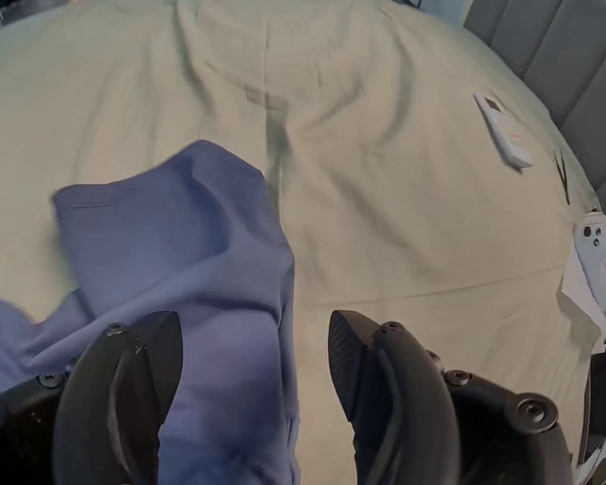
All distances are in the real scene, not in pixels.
* **line length the spot at (176, 184) to the spot at (115, 238):** 58mm
* **the spot at (172, 28) camera distance:** 273mm
* **the spot at (176, 184) depth from viewpoint:** 166mm
* **direct distance the spot at (318, 118)–the spot at (363, 307):** 165mm
